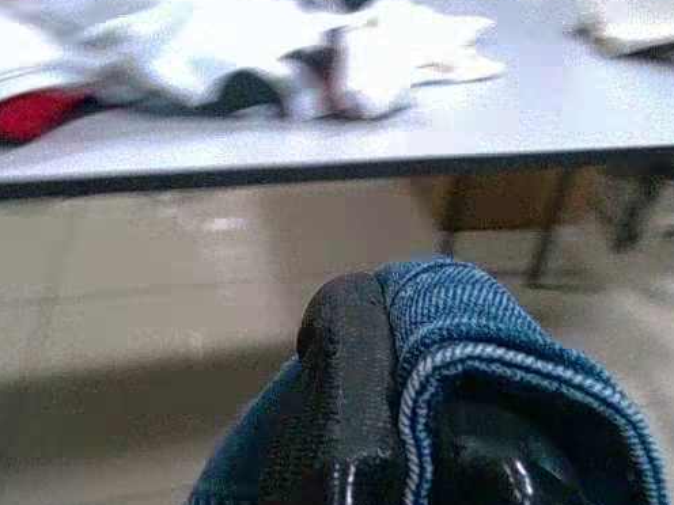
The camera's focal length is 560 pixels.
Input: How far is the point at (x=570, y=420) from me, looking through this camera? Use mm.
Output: about 62 millimeters
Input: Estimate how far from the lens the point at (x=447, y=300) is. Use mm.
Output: about 75 millimeters
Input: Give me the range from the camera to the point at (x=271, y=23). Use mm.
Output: about 422 millimeters
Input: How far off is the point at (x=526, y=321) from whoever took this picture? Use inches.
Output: about 3 inches
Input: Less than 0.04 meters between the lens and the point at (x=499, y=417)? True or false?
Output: false
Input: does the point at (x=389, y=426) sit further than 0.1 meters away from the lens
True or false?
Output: false
